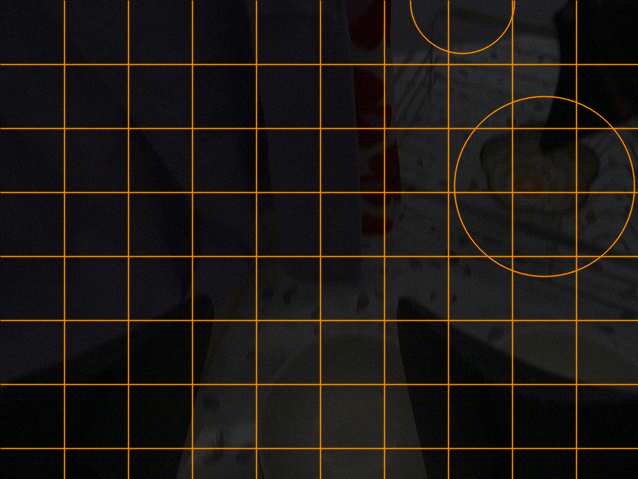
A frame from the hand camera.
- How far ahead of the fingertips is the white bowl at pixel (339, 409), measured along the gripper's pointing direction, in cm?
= 1.6
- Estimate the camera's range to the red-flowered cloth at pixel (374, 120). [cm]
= 24.8
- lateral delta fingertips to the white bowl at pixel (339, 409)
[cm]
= right by 1.8
